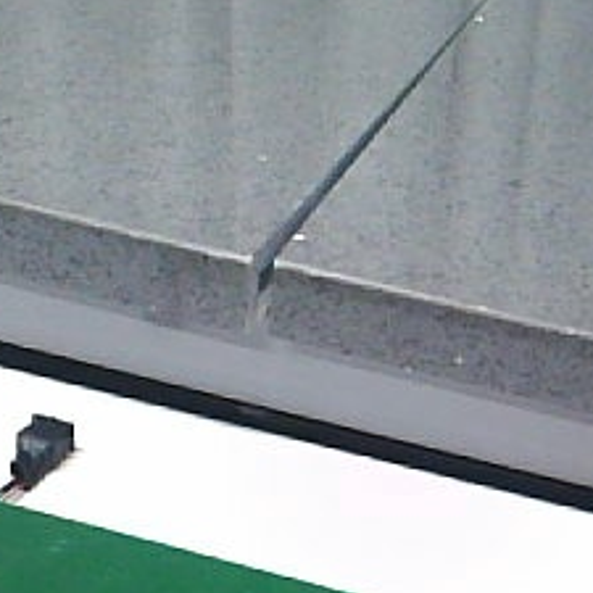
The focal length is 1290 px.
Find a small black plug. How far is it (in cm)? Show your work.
Location: (46, 446)
Opposite edges: (14, 472), (65, 422)
Span in the image = sqrt((65 - 14)^2 + (472 - 422)^2) = 71 px
Real span: about 3.4 cm
Depth = focal length * real span / span in the image = 1290 * 3.4 / 71 = 61.8 cm
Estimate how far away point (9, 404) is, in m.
0.633
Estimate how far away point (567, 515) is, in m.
0.608
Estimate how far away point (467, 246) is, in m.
0.613
